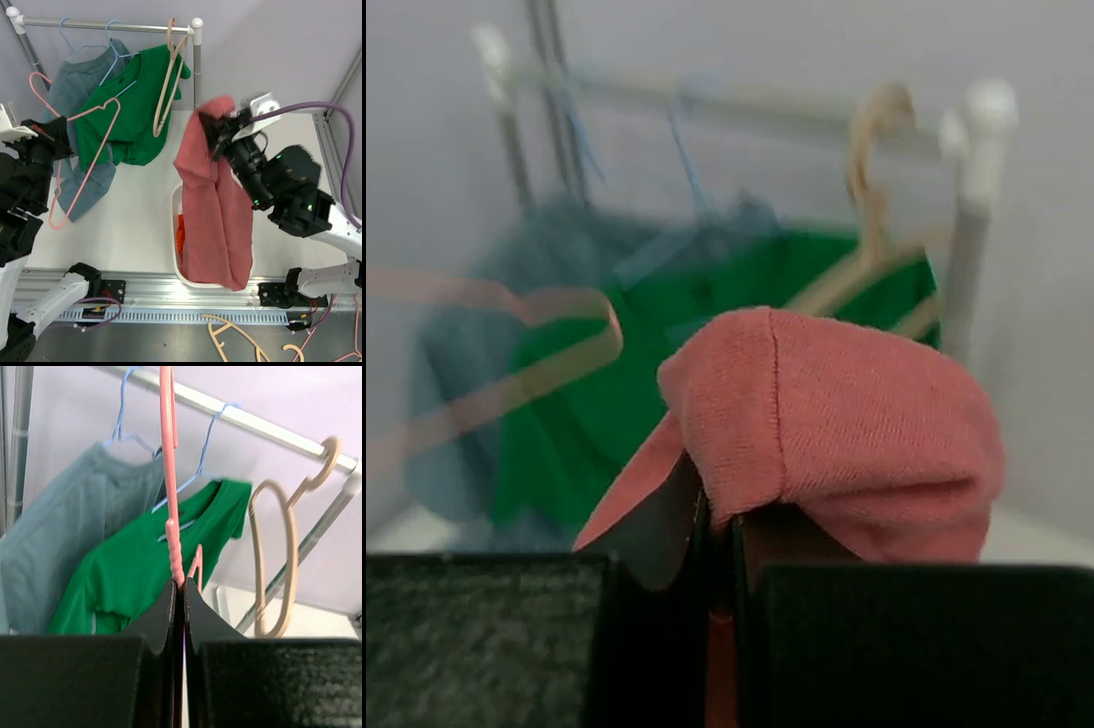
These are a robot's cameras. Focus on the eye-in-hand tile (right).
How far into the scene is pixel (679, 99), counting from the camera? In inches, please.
approximately 19.2 in
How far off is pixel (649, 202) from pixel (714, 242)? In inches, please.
approximately 9.0 in
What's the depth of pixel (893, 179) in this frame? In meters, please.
approximately 0.663 m
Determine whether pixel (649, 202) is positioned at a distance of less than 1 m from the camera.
yes
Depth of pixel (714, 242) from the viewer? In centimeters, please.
approximately 67.9 cm
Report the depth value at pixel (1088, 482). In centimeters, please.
approximately 70.8 cm
